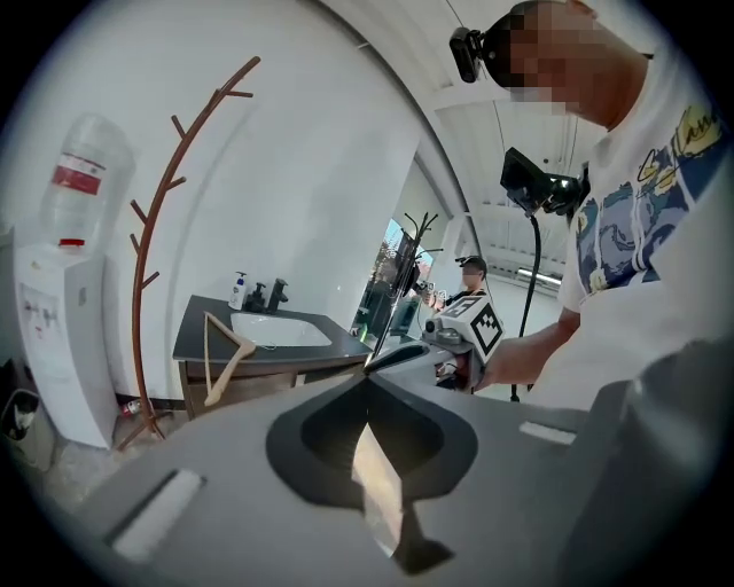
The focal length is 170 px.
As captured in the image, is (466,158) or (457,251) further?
(457,251)

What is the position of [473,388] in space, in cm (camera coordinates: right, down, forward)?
(14.2, 13.1, 19.4)

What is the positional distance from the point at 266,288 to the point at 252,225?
0.33 m

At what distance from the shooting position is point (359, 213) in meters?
1.12

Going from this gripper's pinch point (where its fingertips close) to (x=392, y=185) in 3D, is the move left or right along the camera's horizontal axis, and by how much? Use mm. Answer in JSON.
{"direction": "right", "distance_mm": 195}

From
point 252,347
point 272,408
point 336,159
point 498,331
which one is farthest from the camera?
point 336,159

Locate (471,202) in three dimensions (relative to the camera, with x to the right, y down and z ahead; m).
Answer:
(1.563, -1.326, 2.192)

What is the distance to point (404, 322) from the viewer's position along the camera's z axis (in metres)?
2.74

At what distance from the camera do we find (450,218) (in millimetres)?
2573

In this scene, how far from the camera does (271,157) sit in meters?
0.65

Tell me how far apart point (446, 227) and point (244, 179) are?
108.47 inches

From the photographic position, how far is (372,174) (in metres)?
1.08

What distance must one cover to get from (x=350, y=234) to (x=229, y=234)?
2.316 ft

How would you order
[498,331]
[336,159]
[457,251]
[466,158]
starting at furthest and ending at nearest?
[457,251] > [466,158] > [336,159] > [498,331]

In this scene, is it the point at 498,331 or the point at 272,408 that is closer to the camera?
the point at 272,408

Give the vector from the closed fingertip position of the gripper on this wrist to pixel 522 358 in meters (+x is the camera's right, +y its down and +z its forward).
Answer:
(0.239, 0.054, 0.101)

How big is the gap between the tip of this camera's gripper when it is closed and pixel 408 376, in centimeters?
9.8

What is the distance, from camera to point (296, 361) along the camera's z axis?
545 mm

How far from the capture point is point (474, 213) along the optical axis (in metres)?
2.39

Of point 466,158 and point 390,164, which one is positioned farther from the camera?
point 466,158

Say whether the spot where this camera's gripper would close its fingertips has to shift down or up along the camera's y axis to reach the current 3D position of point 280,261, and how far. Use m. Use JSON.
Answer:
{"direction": "up", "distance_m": 0.208}

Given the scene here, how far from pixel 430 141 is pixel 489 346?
6.807 feet

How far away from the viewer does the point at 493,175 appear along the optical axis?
1.65 metres

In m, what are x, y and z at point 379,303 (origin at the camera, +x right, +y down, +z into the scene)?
(0.141, 0.146, 2.038)

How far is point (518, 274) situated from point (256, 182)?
508.9cm

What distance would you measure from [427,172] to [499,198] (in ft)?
4.09

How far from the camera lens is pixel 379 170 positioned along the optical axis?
43.60 inches
